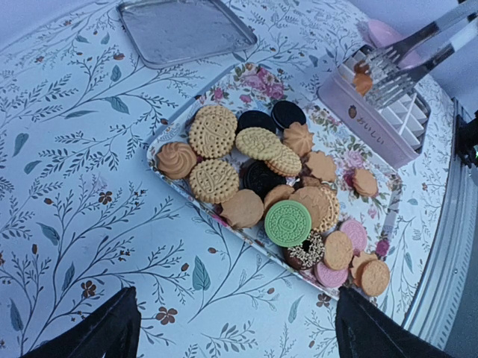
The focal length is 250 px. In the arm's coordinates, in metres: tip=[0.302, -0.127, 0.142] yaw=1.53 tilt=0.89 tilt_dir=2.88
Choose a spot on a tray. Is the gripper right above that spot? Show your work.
Tray: pixel (172, 33)
Where the gripper would land: (198, 291)
Offset right in the image ≈ -0.064 m
Offset up in the image ≈ 0.347 m
Image right, in the arm's axes = (cos(yaw), sin(yaw)) = (cos(1.53), sin(1.53)) = (0.041, 0.999)
Image up, in the arm's axes = (-sin(yaw), cos(yaw)) = (-0.999, 0.041)
Move = offset right × image right + offset up × image up = -0.064 × (0.041, 0.999) + 0.347 × (-0.999, 0.041) = (-0.349, -0.050) m
Target = tip + move = (0.302, -0.127) + (-0.349, -0.050) = (-0.047, -0.177) m
Length of the move = √((-0.349)² + (-0.050)²) = 0.353 m
Lined up (within 0.02 m)? 0.353 ≥ 0.02, so no
